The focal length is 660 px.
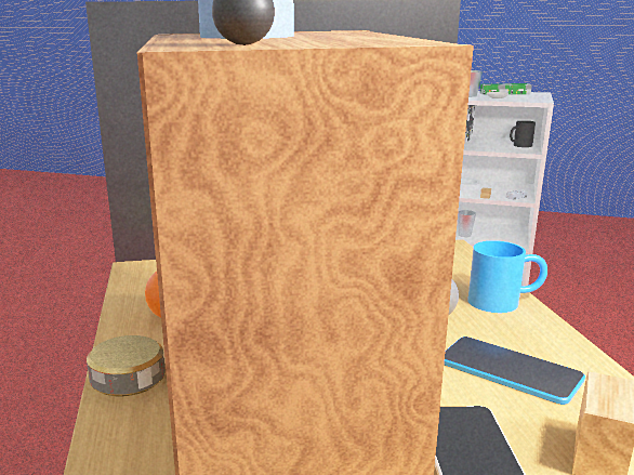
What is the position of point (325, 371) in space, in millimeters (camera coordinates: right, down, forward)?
(6, 100, 488)

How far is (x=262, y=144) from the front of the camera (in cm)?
42.4

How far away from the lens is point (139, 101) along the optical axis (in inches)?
44.55

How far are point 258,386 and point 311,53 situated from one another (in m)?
0.238

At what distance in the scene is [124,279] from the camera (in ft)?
3.315

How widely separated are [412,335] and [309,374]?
0.082 metres

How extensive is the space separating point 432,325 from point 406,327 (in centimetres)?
2.0

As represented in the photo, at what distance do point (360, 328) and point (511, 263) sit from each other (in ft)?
1.531

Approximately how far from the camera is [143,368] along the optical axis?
2.291 feet

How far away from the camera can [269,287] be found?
1.500 feet

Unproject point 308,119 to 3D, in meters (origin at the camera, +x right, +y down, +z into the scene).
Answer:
(-0.005, -0.075, 0.424)

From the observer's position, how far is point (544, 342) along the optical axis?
83.2 cm

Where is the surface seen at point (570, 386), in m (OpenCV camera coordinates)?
(0.275, 0.162, 0.720)

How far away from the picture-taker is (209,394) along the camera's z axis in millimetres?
476

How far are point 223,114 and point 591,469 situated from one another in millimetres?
448

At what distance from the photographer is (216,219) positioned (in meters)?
0.434

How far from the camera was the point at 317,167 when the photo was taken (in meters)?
0.436

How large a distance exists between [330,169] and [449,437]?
0.328 metres
